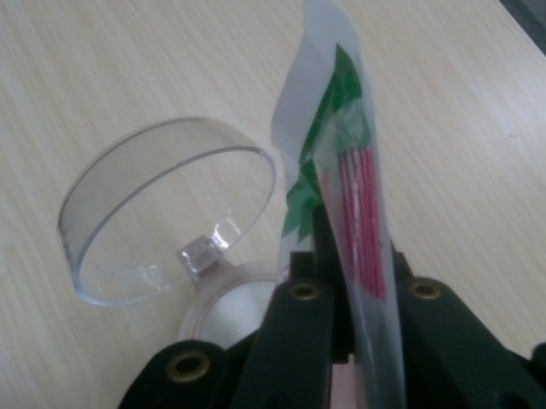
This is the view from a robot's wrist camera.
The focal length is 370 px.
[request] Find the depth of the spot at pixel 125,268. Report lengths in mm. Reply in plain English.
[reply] I'd say 146 millimetres.
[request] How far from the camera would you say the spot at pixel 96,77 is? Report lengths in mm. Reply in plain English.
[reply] 303 millimetres.
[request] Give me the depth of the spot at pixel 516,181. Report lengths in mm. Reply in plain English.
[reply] It's about 320 millimetres away.
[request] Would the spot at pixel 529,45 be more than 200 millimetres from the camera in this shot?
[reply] Yes
